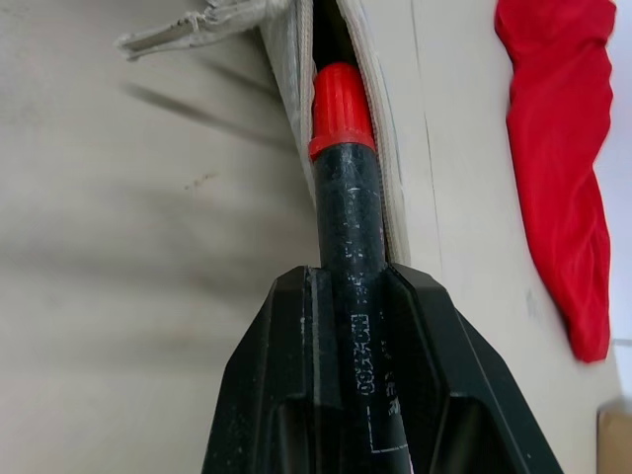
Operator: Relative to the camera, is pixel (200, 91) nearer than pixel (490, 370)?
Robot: nope
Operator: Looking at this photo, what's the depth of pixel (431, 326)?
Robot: roughly 2.6 inches
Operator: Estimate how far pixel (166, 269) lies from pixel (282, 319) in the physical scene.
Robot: roughly 4.0 inches
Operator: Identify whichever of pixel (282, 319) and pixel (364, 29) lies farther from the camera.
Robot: pixel (364, 29)
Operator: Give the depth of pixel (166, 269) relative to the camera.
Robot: roughly 6.1 inches
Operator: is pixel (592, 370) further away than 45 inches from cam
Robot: nope
